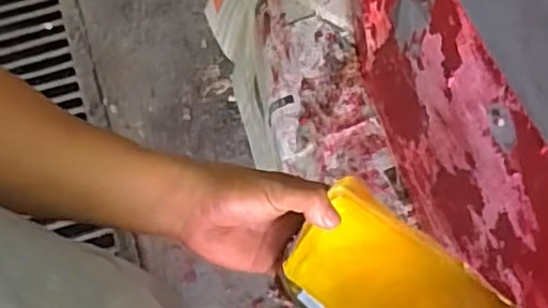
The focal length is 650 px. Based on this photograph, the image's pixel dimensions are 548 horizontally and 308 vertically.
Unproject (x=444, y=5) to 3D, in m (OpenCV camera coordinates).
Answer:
(0.163, -0.141, 0.621)

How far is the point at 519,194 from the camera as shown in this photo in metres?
0.56

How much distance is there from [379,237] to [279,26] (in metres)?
0.40

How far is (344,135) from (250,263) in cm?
30.8

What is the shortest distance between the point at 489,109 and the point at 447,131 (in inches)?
3.03

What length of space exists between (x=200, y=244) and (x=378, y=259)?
0.499 feet

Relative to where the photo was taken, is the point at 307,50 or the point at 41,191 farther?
the point at 307,50

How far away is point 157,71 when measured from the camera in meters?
1.69

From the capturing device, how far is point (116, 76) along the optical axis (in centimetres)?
169.9

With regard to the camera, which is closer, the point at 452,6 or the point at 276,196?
the point at 276,196

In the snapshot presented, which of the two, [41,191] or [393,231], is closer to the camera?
[41,191]

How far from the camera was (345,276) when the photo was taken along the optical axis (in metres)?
0.54

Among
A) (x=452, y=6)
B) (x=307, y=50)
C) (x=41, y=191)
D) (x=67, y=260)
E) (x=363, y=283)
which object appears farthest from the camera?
(x=307, y=50)

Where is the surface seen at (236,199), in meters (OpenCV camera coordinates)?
(-0.028, 0.034, 0.490)

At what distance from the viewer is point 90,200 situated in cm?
47.6

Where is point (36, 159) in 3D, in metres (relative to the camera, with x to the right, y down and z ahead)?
(-0.158, 0.005, 0.450)

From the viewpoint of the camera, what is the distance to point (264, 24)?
0.89 metres

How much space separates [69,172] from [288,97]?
0.41m

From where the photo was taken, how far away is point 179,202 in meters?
0.49

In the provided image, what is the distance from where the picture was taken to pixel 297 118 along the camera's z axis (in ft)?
2.73

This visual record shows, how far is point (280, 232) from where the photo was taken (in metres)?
0.54

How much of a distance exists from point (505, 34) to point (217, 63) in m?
1.28

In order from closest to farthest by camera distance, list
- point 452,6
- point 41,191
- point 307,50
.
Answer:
point 41,191 < point 452,6 < point 307,50
